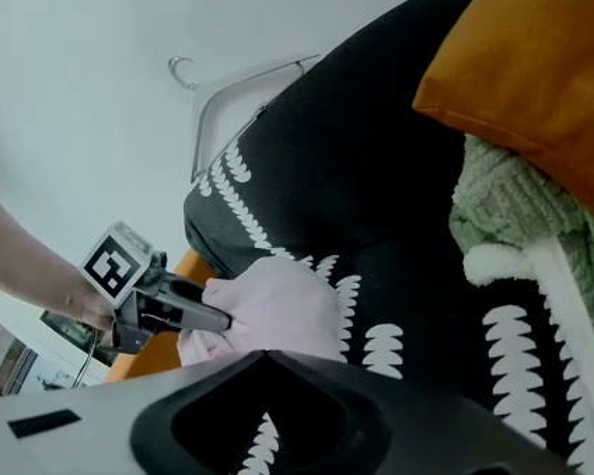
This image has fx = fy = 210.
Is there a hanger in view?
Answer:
Yes, there is a hanger near the top of the photo.
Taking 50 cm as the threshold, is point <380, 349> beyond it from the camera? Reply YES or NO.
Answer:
NO
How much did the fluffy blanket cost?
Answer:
I can't tell from the photo what the blanket cost.
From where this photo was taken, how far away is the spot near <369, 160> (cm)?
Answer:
31.1 cm
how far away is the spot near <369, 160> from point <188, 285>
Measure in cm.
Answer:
33.4 cm
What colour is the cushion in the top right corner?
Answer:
It is a brownish orange.
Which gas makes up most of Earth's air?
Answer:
Nitrogen
